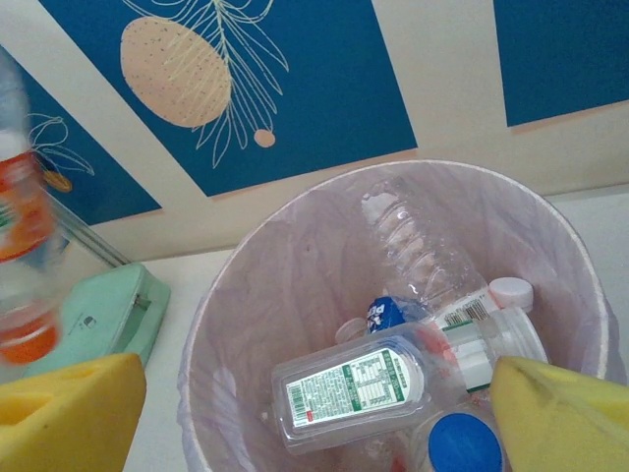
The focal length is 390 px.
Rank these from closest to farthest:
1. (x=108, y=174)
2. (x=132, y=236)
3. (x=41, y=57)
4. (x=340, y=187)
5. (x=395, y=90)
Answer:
(x=340, y=187), (x=395, y=90), (x=41, y=57), (x=108, y=174), (x=132, y=236)

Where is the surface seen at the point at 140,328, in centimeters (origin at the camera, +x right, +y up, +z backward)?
(-32.4, -17.4, -72.1)

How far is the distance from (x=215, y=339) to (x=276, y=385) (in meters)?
0.07

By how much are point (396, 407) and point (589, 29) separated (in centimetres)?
46.1

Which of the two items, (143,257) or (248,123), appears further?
(143,257)

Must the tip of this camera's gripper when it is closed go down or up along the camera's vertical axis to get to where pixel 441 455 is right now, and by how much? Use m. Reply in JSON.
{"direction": "down", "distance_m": 0.064}

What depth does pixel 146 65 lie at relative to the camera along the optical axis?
22.09 inches

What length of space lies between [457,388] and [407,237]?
4.86 inches

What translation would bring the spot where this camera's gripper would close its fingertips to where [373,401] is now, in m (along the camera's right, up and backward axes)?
(0.034, -0.062, -0.128)

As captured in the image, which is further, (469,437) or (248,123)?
(248,123)

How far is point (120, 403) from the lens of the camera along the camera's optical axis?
84 millimetres

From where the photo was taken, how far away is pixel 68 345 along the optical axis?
2.350 ft

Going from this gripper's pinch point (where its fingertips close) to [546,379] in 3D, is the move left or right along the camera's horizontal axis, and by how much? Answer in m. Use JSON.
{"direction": "right", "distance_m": 0.046}

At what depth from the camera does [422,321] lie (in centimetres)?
26.9

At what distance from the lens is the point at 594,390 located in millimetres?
73

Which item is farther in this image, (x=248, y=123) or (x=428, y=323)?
(x=248, y=123)

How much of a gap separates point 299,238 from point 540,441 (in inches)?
11.39

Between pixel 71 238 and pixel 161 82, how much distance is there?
540 mm

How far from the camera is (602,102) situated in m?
0.48

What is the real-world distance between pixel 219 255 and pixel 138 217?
207 mm

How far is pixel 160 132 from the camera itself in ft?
2.15

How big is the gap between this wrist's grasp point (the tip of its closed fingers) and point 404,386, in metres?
0.14

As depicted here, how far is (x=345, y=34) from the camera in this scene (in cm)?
47.5

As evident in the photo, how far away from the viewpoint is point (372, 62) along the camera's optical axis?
1.628 feet

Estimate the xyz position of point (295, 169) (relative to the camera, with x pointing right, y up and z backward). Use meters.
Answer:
(-0.030, 0.114, -0.666)

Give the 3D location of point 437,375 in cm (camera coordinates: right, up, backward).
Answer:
(7.1, -7.9, -21.9)

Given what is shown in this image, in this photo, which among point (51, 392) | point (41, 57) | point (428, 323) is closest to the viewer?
point (51, 392)
